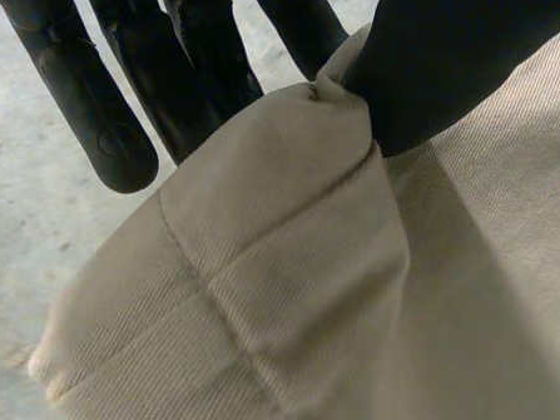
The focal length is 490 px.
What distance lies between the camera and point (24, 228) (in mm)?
604

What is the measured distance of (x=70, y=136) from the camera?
654 mm

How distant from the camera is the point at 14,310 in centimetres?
57.7

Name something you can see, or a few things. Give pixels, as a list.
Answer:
- shorts (269, 306)

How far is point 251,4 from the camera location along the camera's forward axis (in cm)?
82.1

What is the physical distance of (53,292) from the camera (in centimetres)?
59.9

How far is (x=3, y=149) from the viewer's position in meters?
0.619

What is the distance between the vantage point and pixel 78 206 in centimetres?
63.5

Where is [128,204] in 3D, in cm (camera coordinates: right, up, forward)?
(-20.5, 0.7, 65.8)

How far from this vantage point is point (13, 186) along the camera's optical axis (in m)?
0.612

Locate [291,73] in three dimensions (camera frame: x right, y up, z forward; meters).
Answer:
(0.018, 0.227, 0.809)
